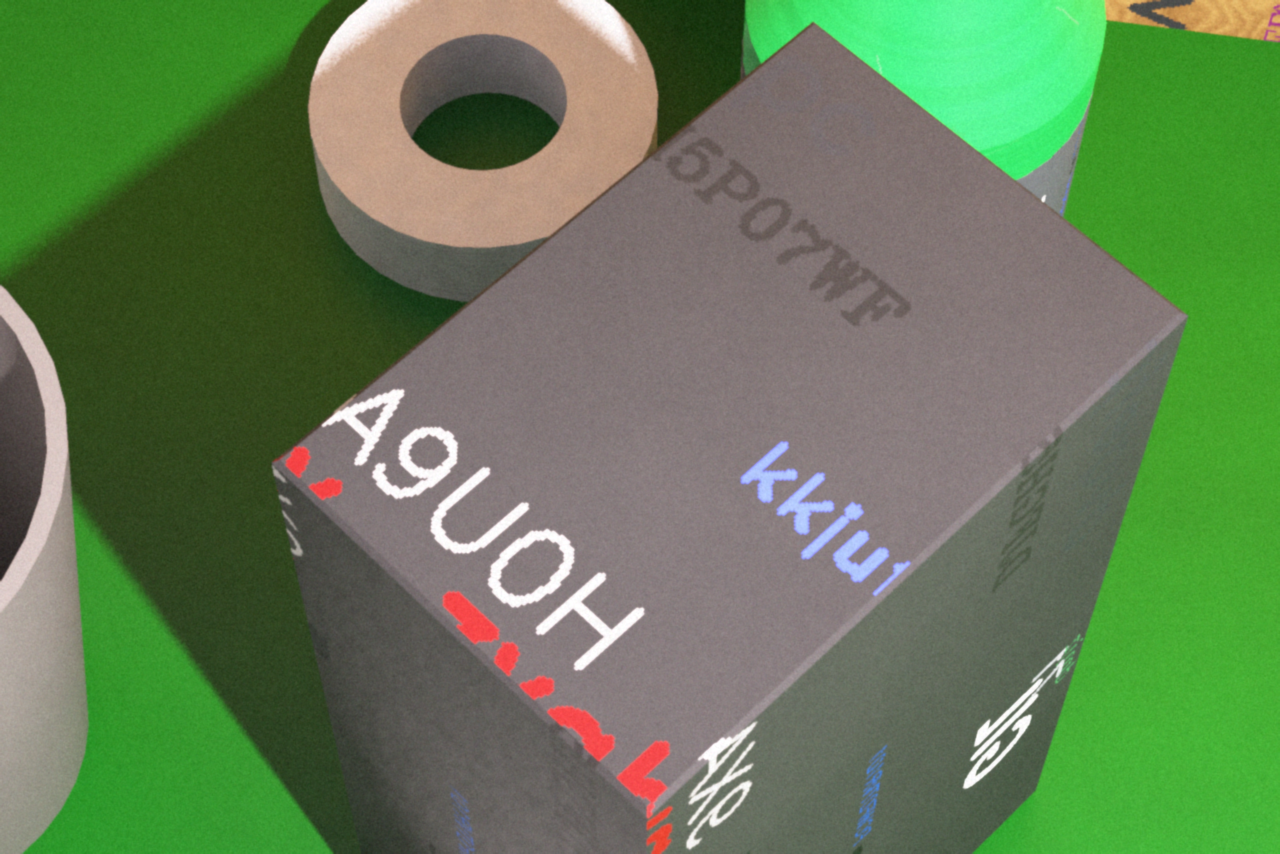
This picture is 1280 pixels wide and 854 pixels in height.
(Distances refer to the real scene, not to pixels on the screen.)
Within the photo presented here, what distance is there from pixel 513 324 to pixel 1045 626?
103mm

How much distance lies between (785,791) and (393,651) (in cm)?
5.3

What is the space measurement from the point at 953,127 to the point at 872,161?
0.281 feet

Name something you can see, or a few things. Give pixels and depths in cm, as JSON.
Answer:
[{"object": "box", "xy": [736, 501], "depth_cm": 34.3}]

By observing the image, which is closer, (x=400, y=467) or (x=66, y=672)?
(x=400, y=467)

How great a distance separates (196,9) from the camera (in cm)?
57.7

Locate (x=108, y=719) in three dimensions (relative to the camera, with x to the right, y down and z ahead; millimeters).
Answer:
(-93, 51, 500)

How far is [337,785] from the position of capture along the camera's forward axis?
0.494m

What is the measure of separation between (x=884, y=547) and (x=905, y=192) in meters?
0.051

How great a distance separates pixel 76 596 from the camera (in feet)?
1.481

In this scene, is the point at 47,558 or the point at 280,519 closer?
the point at 47,558

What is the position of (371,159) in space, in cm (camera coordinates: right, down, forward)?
(-5.1, -5.0, 53.6)

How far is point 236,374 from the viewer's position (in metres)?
0.535

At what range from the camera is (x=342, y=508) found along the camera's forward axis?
34.2 centimetres

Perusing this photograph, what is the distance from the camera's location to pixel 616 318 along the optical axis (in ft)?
1.167

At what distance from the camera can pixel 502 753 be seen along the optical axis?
13.90 inches

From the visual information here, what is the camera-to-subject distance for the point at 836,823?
0.396 metres

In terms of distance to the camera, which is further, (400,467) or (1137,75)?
(1137,75)
